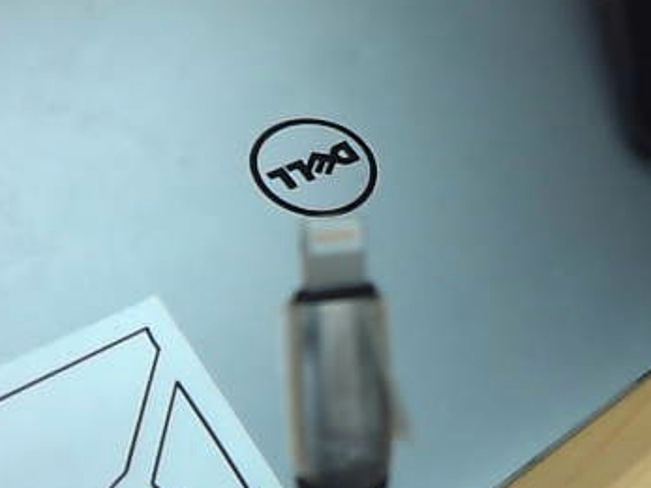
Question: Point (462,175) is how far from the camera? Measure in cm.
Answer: ~28.0 cm.

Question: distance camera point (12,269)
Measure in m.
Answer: ~0.241 m.

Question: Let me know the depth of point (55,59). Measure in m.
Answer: ~0.285 m.

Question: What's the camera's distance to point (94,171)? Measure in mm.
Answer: ~262 mm.

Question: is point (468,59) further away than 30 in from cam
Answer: No.

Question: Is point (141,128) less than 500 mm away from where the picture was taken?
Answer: Yes.

